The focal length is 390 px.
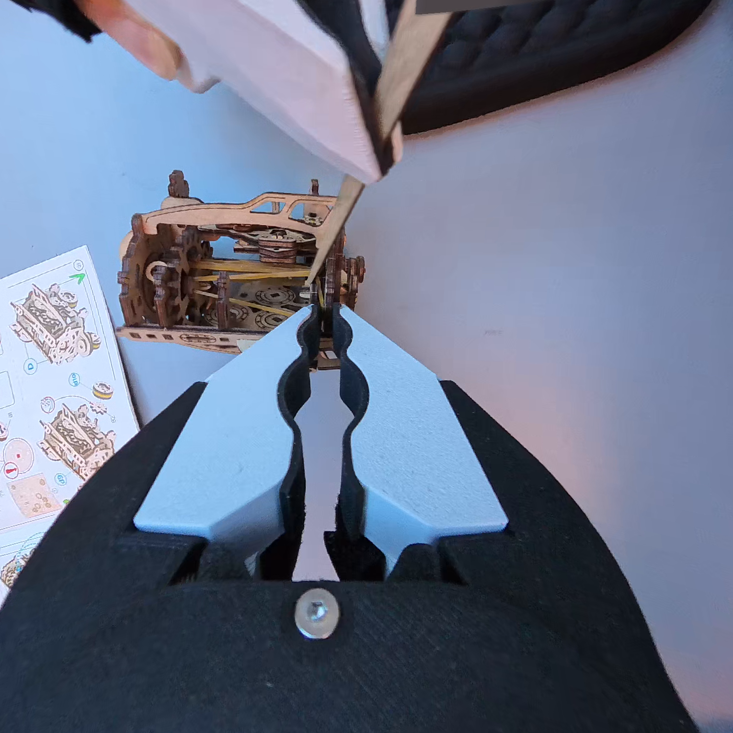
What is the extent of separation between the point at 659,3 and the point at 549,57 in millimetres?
45

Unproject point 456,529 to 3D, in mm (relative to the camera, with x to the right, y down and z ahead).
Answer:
(14, 27, 67)

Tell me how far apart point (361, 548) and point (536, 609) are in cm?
17.8

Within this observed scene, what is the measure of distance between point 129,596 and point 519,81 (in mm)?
226

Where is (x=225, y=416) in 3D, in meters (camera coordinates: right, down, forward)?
(-0.032, 0.011, 0.084)

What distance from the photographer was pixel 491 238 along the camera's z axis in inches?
7.81

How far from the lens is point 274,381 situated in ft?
0.310

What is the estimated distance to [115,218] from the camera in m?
0.205

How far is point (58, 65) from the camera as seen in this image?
19.4 cm

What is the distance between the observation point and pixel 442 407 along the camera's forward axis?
91mm

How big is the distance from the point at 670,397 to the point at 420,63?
0.202 m

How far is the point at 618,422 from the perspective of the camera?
0.207 metres

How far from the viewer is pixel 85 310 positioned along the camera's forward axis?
0.212 meters

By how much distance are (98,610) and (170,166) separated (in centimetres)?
22.0

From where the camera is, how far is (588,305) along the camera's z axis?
7.89 inches

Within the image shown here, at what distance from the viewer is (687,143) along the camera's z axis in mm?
188

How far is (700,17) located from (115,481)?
0.944 feet

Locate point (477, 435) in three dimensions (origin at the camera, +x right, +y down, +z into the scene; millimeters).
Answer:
(22, 14, 84)
